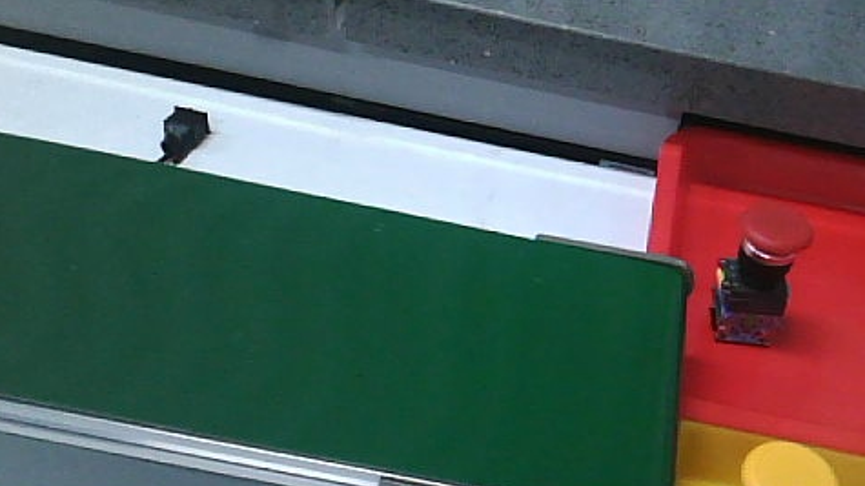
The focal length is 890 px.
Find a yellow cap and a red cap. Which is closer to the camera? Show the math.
Yellow cap: at (789, 481), depth ≈ 34.4 cm
Red cap: at (778, 230), depth ≈ 45.6 cm
Compare the depths: 34.4 < 45.6
Closer: yellow cap
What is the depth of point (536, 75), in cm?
56.4
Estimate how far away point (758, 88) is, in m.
0.544
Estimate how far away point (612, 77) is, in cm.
55.7
